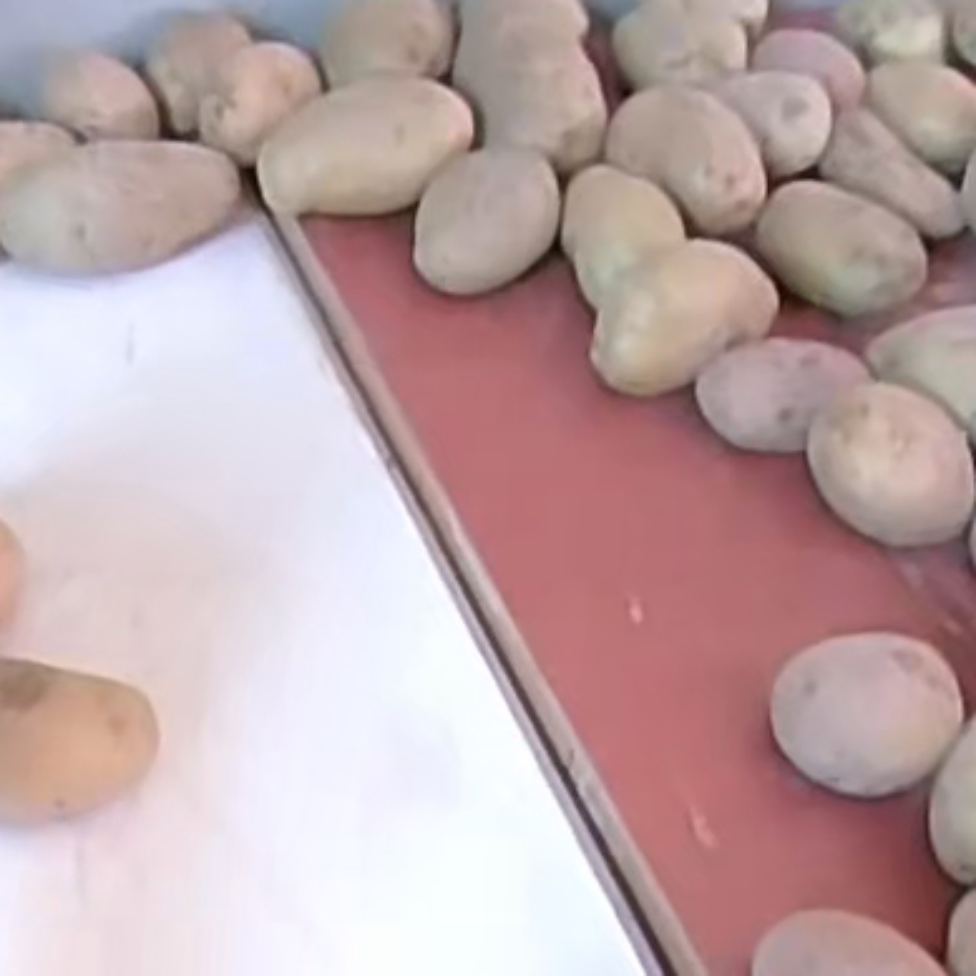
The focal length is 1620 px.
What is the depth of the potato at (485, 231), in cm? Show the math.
Opposite edges: (485, 146), (485, 293)
True size: about 6.2 cm
Size in pixels = 293 - 146 = 147 px
Distance from the camera = focal length * true size / size in pixels = 1620 * 6.2 / 147 = 68.3 cm
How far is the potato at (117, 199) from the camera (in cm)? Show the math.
Opposite edges: (0, 210), (240, 204)
True size: about 10.6 cm
Size in pixels = sqrt((240 - 0)^2 + (210 - 204)^2) = 240 px
Distance from the camera = focal length * true size / size in pixels = 1620 * 10.6 / 240 = 71.5 cm
